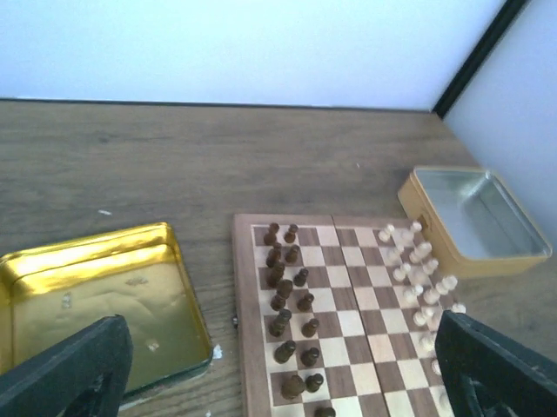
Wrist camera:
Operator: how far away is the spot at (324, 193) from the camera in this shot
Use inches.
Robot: Close to 22.3 in.
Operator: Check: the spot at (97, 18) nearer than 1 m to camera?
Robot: yes
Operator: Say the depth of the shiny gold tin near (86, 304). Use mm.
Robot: The camera is 370 mm from the shiny gold tin near (86, 304).
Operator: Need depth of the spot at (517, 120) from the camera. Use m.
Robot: The spot at (517, 120) sits about 0.708 m away.
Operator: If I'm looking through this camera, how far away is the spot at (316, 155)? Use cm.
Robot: Its depth is about 62.3 cm.
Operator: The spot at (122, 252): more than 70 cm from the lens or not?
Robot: no
